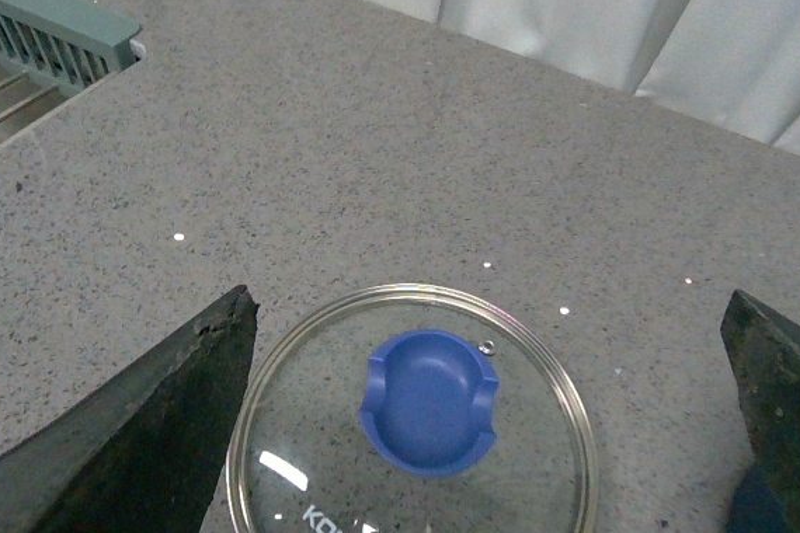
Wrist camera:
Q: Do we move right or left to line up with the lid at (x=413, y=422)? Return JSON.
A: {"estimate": "left"}
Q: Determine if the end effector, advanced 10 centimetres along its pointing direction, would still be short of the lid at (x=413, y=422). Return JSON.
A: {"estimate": false}
